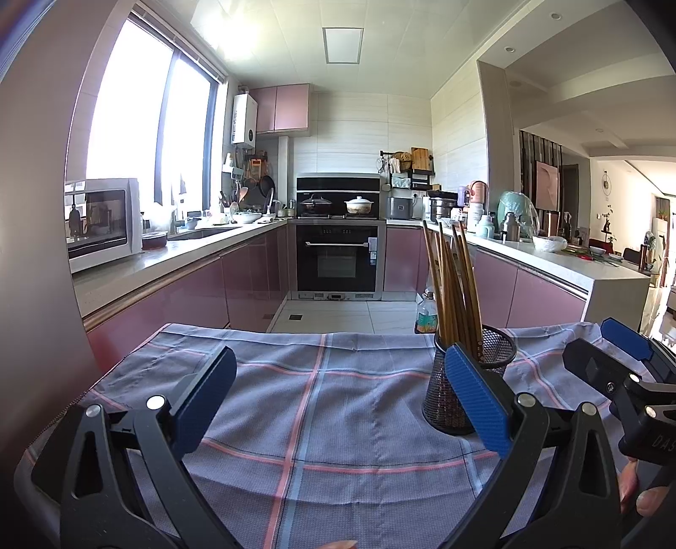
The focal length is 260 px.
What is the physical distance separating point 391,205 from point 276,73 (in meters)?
1.784

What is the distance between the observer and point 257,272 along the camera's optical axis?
60.17 inches

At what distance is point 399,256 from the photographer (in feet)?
7.895

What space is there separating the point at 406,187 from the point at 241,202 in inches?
68.79

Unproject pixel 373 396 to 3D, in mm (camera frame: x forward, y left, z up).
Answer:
(283, -39, -146)

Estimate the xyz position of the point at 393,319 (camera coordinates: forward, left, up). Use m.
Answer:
(2.135, -0.446, -0.395)

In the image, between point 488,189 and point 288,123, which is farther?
point 288,123

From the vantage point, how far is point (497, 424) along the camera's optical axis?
61 mm

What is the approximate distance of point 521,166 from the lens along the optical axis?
2673mm

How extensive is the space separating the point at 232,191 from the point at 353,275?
140.4 centimetres

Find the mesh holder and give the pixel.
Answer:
(442, 395)

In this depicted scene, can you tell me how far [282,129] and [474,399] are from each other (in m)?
2.836

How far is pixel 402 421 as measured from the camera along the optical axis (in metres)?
0.243

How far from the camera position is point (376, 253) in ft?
7.865

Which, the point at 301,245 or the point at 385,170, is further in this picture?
the point at 385,170

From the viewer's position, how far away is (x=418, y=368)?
33.2cm

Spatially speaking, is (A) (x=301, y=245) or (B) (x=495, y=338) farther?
(A) (x=301, y=245)

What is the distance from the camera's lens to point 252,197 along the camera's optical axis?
2533 mm
